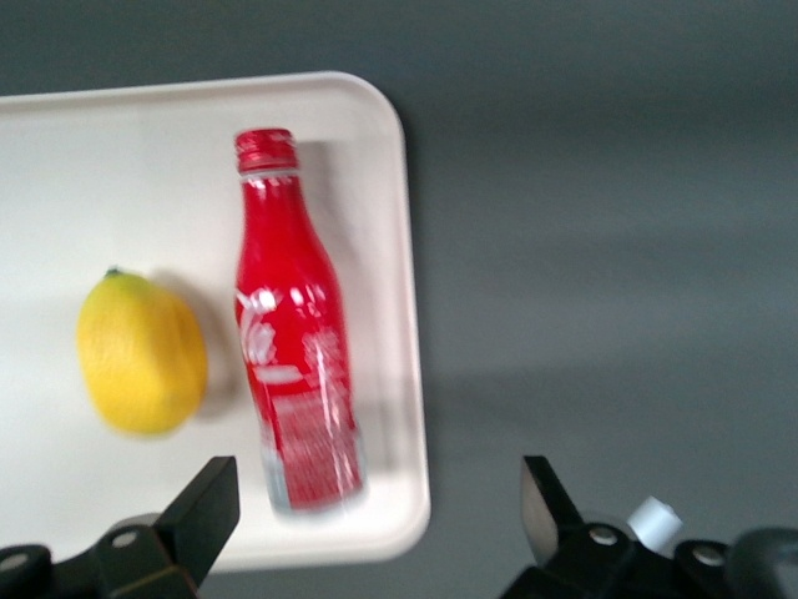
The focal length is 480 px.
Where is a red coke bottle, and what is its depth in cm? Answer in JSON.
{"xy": [289, 311], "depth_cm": 20.9}
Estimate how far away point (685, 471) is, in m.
0.290
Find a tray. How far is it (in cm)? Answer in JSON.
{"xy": [120, 177], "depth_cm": 25.4}
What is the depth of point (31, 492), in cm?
28.2
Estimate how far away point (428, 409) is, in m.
0.280
